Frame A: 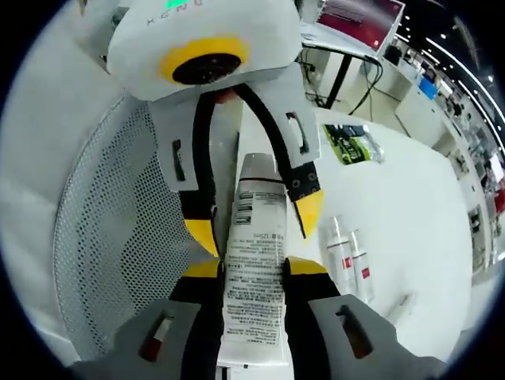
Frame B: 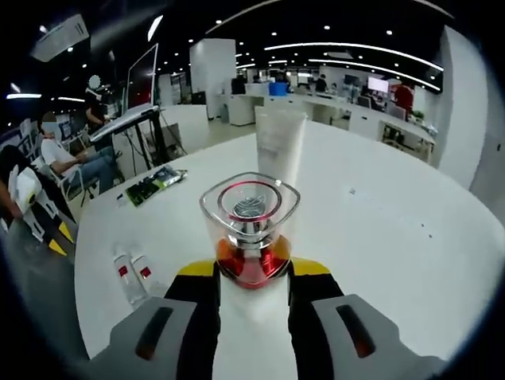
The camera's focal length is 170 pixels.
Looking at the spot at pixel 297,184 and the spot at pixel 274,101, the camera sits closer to the spot at pixel 297,184.
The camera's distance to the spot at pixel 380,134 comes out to 174.6 centimeters.
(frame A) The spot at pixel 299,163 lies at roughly 10.1 centimeters from the camera.
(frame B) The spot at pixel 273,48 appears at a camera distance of 408.4 centimeters.
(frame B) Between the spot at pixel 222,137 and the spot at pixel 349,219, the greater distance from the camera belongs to the spot at pixel 222,137.
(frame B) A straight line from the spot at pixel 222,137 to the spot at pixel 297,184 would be 280.8 centimeters long.
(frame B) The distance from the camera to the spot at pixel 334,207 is 29.8 centimeters.
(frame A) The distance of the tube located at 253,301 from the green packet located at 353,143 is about 37.2 centimeters.
